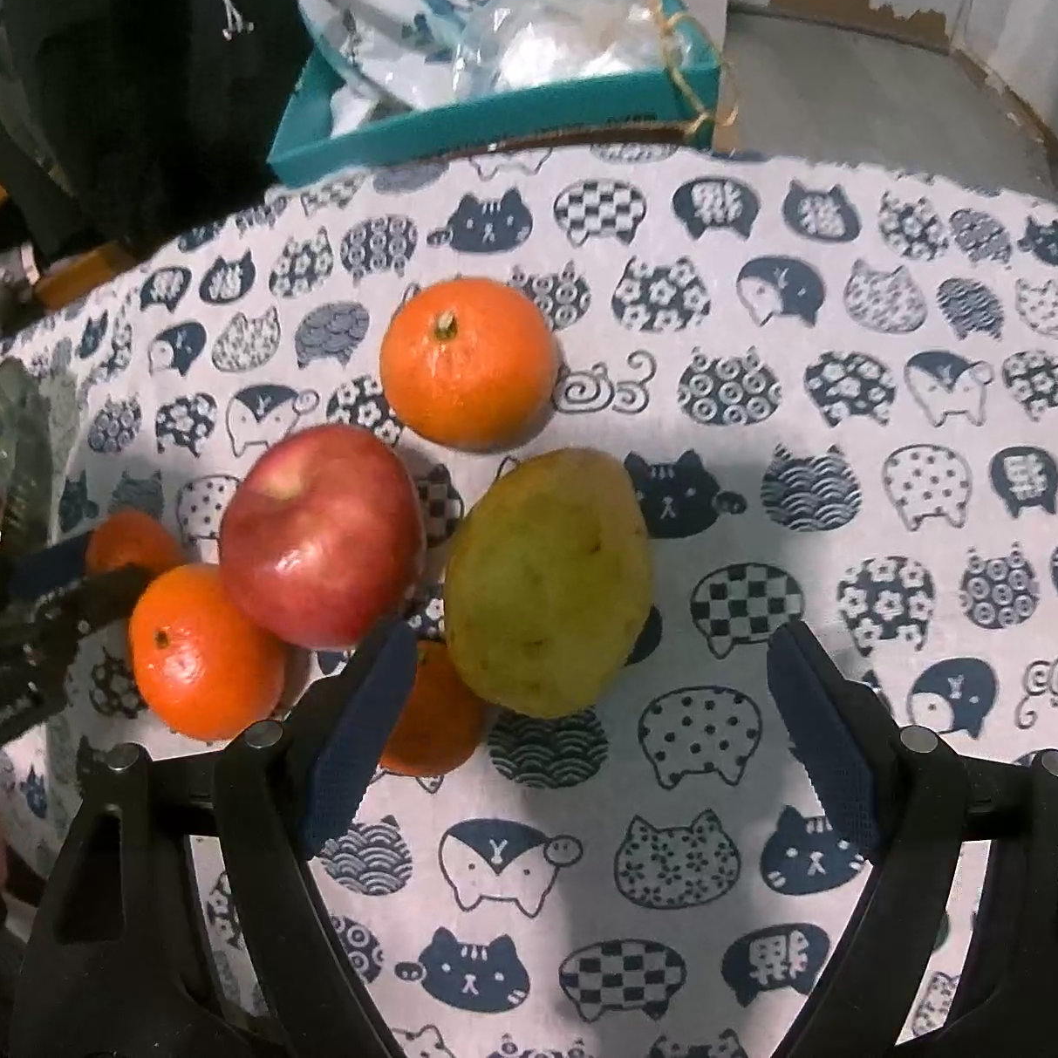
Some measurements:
If the image were wrongly displayed as its mirror image, which way would one look from the red apple to find the pear, right or left? Answer in JSON.
=> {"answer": "left"}
Suppose the red apple gets carried past the pear to its far side. Would it go left or right across the image? Answer in JSON.
=> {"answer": "right"}
If you slide a sheet of paper up over the printed photo from its bottom edge, which of the mandarin near (431, 709) or the red apple gets hidden first? Answer in JSON.
=> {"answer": "the mandarin"}
